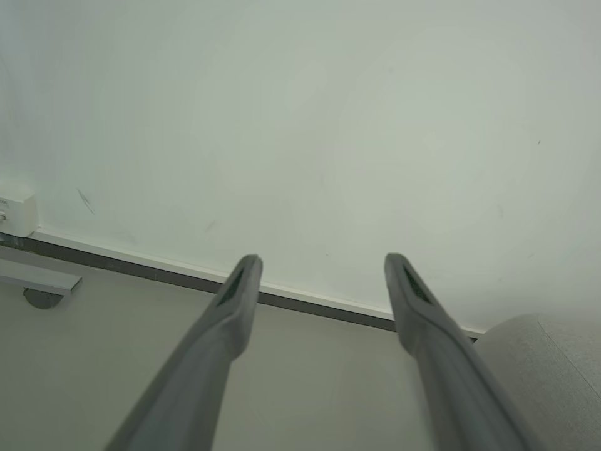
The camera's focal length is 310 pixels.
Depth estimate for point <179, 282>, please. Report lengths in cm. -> 76 cm
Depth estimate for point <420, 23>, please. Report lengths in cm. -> 51 cm
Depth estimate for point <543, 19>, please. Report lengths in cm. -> 50 cm
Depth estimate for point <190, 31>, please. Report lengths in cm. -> 52 cm
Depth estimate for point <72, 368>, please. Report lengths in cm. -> 53 cm
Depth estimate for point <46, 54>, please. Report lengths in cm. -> 53 cm
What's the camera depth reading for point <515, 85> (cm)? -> 55 cm
